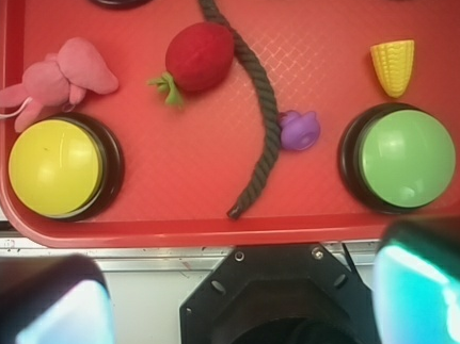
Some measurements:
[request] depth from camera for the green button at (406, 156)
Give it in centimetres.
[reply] 26.0 centimetres
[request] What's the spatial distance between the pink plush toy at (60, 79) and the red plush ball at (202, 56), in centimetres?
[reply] 11.3 centimetres
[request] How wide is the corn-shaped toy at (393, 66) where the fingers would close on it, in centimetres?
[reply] 2.9 centimetres
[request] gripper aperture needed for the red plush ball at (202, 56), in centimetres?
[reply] 5.6 centimetres
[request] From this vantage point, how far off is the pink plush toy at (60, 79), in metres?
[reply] 0.270 metres
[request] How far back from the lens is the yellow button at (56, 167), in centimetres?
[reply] 25.7 centimetres
